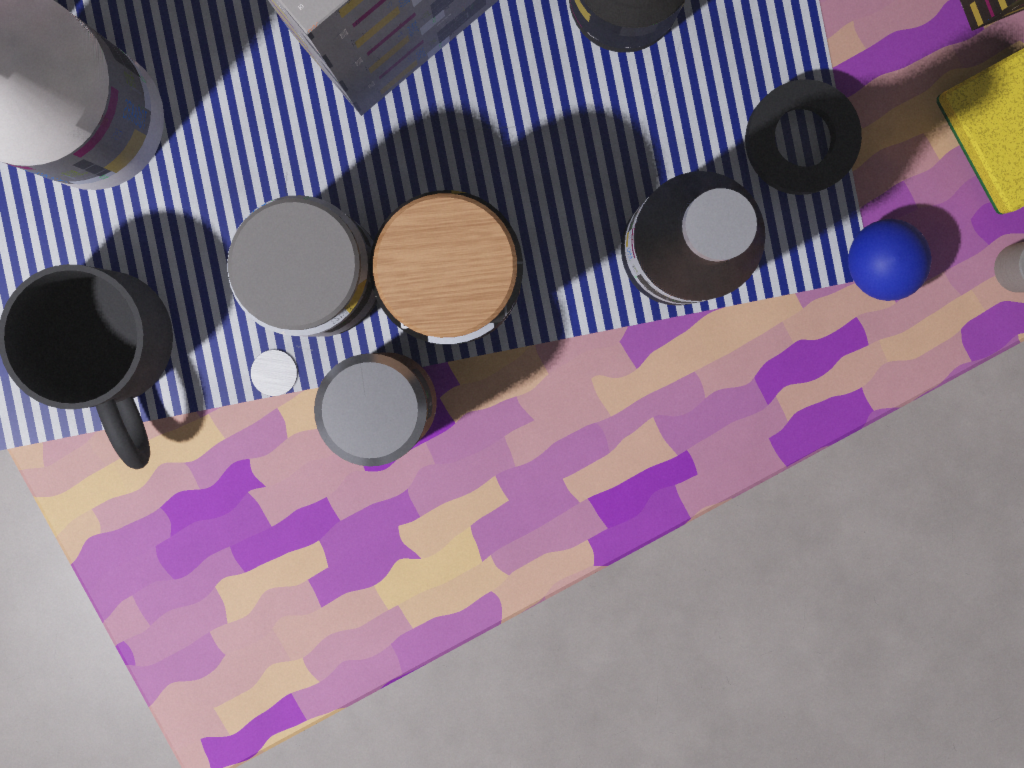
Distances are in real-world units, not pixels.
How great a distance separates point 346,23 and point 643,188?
291 millimetres

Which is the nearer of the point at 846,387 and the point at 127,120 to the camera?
the point at 127,120

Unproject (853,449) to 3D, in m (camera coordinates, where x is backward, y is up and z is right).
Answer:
(-1.851, -0.059, 0.306)

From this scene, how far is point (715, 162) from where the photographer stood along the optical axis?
1.098 metres

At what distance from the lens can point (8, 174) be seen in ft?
3.602

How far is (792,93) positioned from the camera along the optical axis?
3.537 ft

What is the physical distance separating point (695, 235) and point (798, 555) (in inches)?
40.32

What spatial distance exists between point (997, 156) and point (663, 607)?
85.4cm

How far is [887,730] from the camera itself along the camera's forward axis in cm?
185.6

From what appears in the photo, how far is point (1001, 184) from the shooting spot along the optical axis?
1070mm

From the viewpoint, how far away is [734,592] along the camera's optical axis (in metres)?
1.853

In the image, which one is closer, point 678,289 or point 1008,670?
point 678,289

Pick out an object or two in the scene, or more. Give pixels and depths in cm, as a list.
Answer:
- bottle (693, 239): 86.8 cm
- coin (273, 372): 109.8 cm

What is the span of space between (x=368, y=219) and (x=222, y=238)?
7.8 cm

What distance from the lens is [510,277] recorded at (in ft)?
3.156

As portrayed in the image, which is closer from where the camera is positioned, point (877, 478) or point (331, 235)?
point (331, 235)

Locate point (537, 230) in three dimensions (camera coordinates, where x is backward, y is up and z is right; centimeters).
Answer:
(-109.9, 8.2, 1.4)

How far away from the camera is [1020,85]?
1.069 metres
